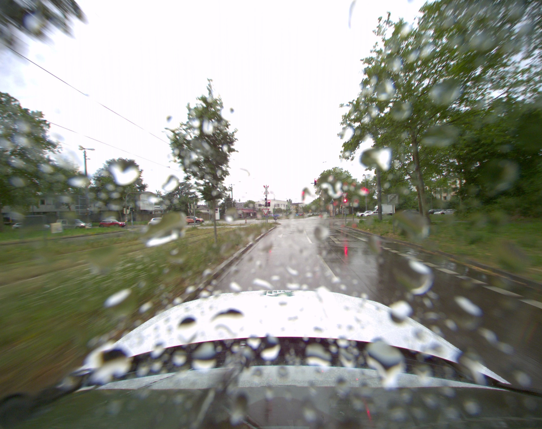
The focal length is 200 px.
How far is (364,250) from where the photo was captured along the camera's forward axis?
8.37m

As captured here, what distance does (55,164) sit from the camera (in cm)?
2916

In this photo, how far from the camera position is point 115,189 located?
48823mm

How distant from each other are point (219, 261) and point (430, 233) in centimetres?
1045

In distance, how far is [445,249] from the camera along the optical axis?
757 centimetres

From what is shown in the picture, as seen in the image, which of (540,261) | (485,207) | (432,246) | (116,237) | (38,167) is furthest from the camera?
(38,167)

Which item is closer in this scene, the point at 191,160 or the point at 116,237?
the point at 191,160

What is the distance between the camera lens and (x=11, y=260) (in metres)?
7.67

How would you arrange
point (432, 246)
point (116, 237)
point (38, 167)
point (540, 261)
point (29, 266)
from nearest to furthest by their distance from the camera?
point (540, 261) < point (29, 266) < point (432, 246) < point (116, 237) < point (38, 167)

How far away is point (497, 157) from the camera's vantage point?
16.5 metres

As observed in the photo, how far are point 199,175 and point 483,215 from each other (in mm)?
21847

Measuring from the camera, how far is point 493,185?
19.0 metres

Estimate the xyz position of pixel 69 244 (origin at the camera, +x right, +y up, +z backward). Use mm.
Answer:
(-10976, -1666, -10871)

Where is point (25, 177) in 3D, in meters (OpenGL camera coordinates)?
(-33.69, 4.79, -27.44)

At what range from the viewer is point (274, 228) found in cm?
2112

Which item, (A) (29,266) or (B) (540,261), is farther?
(A) (29,266)

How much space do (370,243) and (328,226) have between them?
1306 centimetres

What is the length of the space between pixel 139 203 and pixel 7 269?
62585 millimetres

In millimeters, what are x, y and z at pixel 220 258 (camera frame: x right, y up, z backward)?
(-1727, -1421, -6470)

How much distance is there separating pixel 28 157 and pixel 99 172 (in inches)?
1181

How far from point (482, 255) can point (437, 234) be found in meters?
4.04

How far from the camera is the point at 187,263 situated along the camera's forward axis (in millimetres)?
5447
